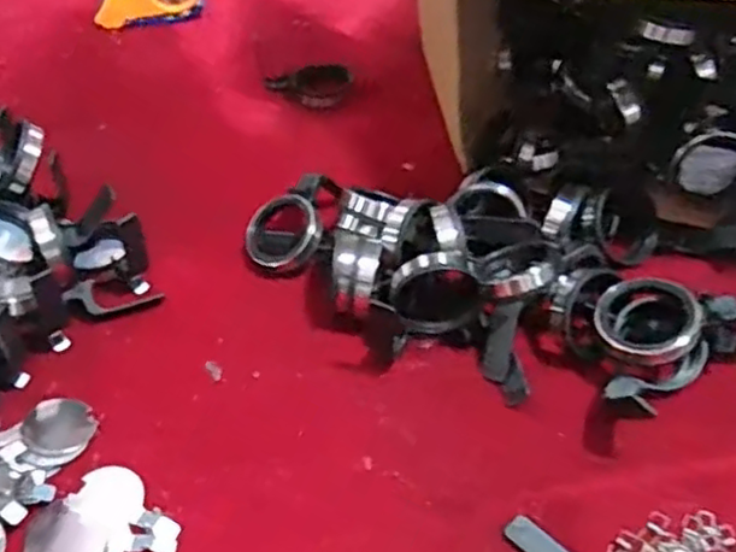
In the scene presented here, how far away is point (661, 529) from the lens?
54.4 cm

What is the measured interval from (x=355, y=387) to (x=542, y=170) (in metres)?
0.299

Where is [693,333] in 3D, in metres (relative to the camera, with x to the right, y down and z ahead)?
(0.239, 0.044, 0.606)

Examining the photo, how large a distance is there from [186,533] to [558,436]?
0.962 feet

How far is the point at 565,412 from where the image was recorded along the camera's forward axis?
0.625m

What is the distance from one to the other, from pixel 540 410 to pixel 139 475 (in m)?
0.318

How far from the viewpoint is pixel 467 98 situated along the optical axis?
883 millimetres

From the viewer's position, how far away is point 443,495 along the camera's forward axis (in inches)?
22.44

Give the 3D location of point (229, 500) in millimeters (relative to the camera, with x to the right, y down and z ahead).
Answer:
(-101, 164, 544)

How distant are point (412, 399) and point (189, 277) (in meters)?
0.245

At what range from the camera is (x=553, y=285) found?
641 millimetres

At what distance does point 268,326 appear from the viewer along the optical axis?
676 millimetres

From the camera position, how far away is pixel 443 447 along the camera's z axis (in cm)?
59.9

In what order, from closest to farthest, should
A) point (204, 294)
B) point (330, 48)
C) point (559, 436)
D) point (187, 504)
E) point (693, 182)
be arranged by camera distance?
1. point (187, 504)
2. point (559, 436)
3. point (204, 294)
4. point (693, 182)
5. point (330, 48)

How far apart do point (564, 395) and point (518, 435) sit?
54 millimetres

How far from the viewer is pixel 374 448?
58.9 centimetres

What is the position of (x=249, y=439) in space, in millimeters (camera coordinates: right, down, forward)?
(-92, 127, 589)

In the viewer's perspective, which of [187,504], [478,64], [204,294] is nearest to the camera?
[187,504]

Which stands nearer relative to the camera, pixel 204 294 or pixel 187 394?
pixel 187 394

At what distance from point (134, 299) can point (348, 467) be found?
0.856 feet

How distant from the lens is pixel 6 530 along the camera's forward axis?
1.678 ft

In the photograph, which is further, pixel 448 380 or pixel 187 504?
pixel 448 380

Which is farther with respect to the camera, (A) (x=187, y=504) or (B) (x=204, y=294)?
(B) (x=204, y=294)
